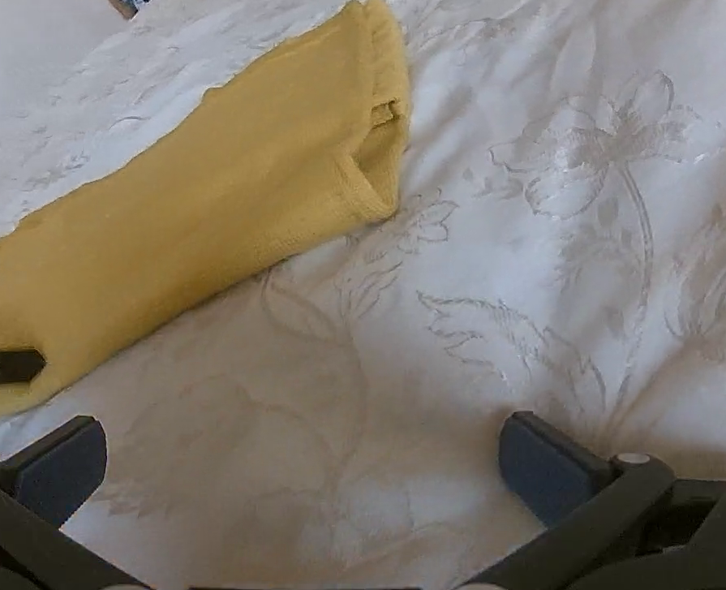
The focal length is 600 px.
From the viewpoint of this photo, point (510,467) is 11.2 centimeters away.
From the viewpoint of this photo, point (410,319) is 15.8 centimeters away.
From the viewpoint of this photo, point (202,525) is 14.3 centimeters away.
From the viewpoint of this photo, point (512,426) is 11.4 centimeters away.
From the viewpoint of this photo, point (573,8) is 23.4 centimeters away.
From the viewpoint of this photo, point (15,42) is 139.4 centimeters away.
